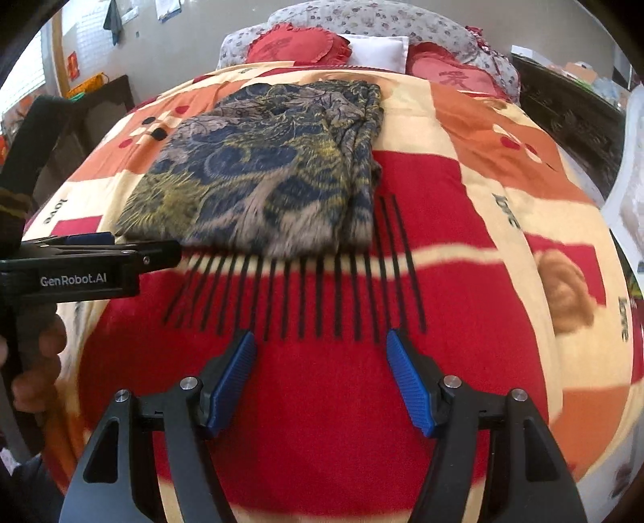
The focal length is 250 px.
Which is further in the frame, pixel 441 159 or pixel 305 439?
pixel 441 159

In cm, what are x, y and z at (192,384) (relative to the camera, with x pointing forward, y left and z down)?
(7.0, 4.5, 3.9)

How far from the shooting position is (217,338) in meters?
0.122

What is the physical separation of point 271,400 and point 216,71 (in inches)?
27.92

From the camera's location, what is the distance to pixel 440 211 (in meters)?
0.172

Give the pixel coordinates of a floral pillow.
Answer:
[382,20]

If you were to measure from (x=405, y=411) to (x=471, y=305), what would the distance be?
7.2cm

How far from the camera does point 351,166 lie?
6.51 inches

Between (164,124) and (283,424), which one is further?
(164,124)

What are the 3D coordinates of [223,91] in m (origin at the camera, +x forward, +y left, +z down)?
(0.317, 0.171, -0.305)

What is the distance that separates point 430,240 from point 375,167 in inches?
2.77

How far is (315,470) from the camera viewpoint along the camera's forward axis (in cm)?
8.1

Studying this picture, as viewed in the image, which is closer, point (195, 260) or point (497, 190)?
point (195, 260)

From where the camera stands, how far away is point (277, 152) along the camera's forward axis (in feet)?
0.574

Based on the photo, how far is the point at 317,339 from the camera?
119mm

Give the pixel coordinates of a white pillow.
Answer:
(378, 50)

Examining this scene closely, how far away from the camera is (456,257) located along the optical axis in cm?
14.7

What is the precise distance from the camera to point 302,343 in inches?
4.63

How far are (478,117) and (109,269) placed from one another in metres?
0.448
